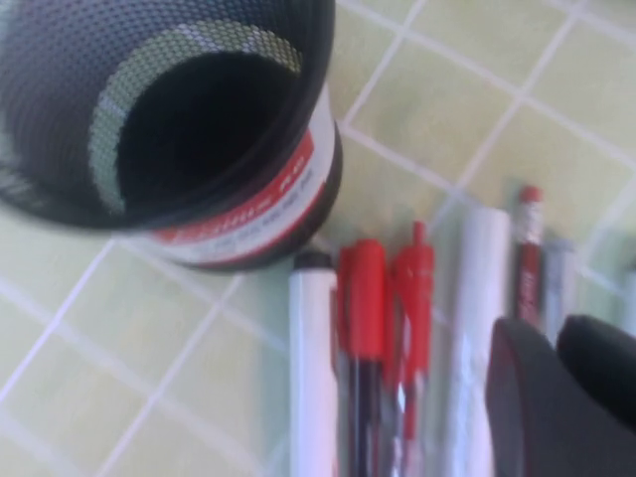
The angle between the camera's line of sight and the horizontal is 80°.
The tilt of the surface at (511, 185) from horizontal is 0°.
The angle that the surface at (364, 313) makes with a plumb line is 86°.
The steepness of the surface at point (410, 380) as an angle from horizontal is 7°.
